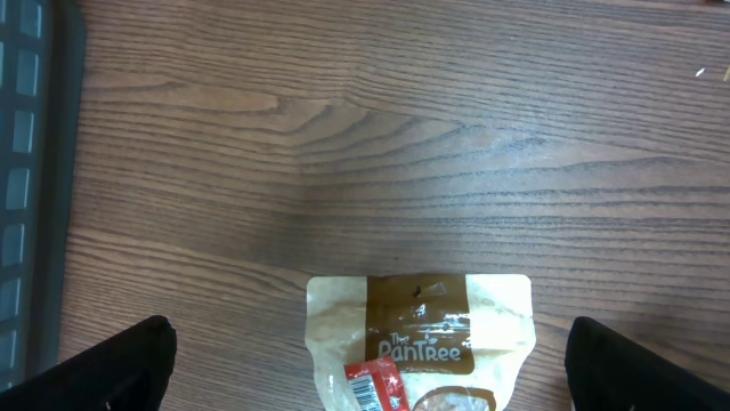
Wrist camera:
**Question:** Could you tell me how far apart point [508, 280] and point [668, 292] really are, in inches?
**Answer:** 4.1 in

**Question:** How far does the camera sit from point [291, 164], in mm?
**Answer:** 267 mm

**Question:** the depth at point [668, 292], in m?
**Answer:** 0.245 m

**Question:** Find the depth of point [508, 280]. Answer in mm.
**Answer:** 254 mm

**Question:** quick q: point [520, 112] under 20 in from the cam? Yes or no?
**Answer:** yes

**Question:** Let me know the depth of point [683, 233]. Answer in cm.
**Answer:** 24.1 cm

